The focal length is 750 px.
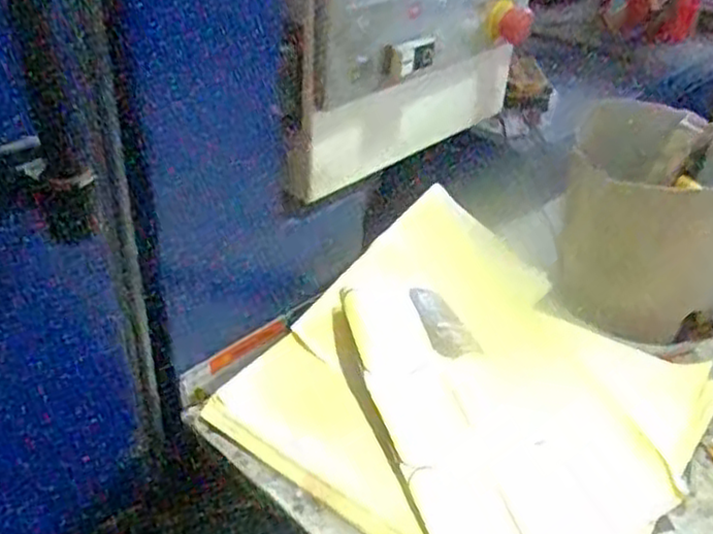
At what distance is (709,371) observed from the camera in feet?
2.573

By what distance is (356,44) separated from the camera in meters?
0.699

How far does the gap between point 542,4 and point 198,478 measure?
2.065 metres

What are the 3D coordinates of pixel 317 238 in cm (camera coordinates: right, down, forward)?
(-4.2, -3.0, 80.2)

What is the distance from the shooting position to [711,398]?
760 mm

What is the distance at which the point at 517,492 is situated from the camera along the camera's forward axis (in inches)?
25.74

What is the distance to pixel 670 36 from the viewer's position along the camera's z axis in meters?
1.748

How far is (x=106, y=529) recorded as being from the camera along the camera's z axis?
598 millimetres

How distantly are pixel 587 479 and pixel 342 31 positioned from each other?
45.9 cm

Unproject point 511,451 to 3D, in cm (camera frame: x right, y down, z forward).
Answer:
(14.1, 16.8, 68.4)

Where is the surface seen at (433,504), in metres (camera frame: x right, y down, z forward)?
(0.066, 0.203, 0.640)

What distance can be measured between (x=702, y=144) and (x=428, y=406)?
0.518 meters

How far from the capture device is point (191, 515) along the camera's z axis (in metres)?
0.613

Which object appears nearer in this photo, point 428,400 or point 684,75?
point 428,400

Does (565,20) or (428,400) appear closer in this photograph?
(428,400)

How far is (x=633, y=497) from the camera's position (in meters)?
0.653

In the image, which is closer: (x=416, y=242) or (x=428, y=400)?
(x=428, y=400)

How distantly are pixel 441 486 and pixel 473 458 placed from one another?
0.043 meters

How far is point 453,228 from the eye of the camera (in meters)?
0.914

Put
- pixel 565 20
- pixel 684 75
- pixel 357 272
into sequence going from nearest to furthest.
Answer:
pixel 357 272, pixel 684 75, pixel 565 20

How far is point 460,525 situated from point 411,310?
0.815 ft

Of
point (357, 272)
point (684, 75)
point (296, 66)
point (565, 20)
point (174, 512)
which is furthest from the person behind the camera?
point (565, 20)

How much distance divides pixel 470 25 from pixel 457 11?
4.0cm
